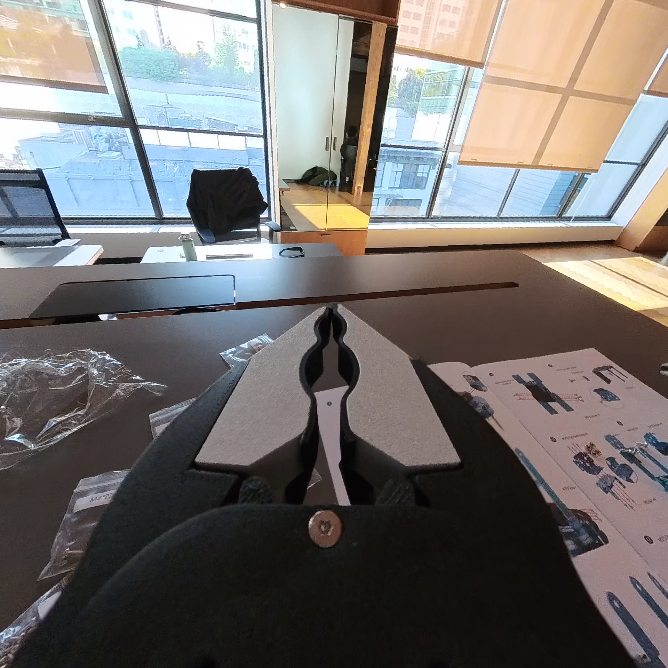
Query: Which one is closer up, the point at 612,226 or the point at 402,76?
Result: the point at 402,76
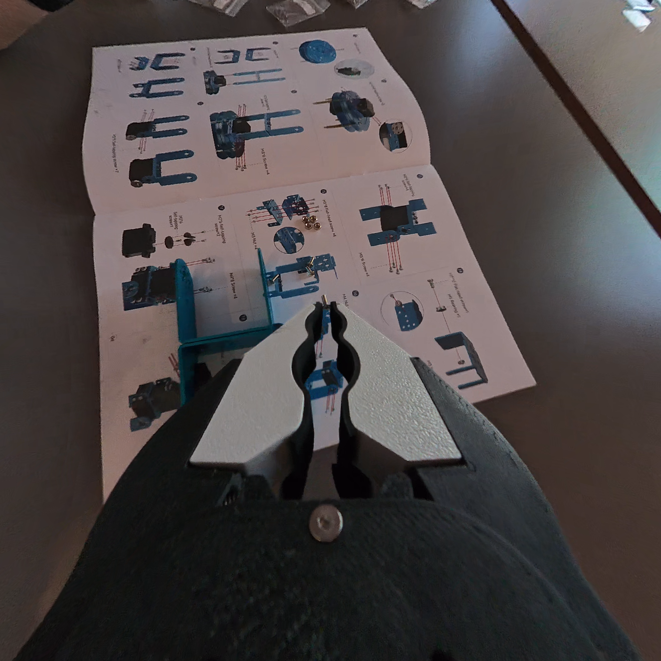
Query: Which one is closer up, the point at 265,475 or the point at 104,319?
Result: the point at 265,475
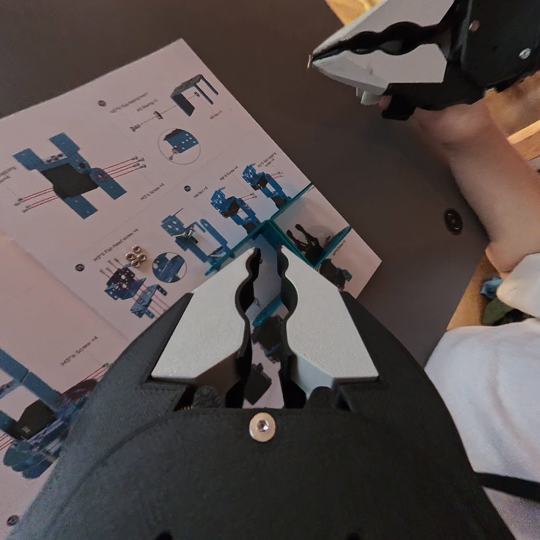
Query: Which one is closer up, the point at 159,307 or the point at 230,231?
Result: the point at 159,307
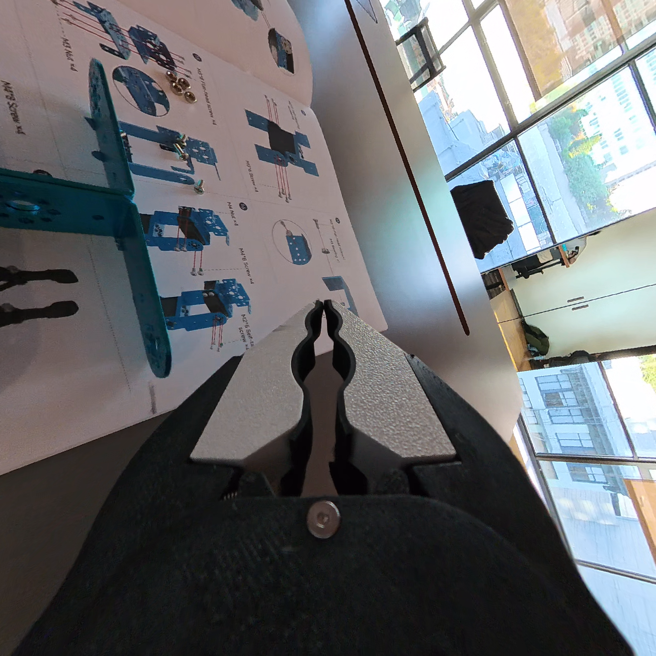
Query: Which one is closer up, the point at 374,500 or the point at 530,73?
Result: the point at 374,500
